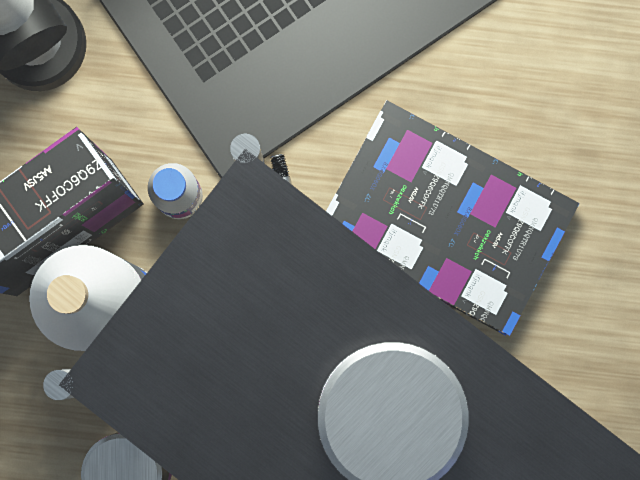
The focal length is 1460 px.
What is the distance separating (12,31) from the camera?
1293mm

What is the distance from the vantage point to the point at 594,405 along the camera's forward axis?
56.91 inches

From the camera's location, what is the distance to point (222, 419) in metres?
0.854

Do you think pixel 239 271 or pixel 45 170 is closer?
pixel 239 271

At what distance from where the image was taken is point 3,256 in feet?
4.064

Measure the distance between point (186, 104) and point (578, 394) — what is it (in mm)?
483

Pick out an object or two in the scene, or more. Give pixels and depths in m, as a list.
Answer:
- book (452, 216): 1.427 m
- bottle (175, 191): 1.359 m

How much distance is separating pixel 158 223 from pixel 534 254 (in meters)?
0.373

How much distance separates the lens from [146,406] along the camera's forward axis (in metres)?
0.855

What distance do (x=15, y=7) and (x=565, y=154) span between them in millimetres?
562

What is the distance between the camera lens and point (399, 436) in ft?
2.686

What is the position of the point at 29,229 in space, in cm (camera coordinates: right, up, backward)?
(-24.6, 0.9, -124.1)

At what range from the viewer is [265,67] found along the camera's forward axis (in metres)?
1.459

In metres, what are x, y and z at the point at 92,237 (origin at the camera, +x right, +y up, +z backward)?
(-0.223, 0.002, -1.435)

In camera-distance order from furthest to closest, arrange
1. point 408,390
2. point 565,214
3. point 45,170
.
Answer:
1. point 565,214
2. point 45,170
3. point 408,390

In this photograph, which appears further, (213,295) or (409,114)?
(409,114)

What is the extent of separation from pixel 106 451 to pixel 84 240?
8.43 inches

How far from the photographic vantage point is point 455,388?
0.821m
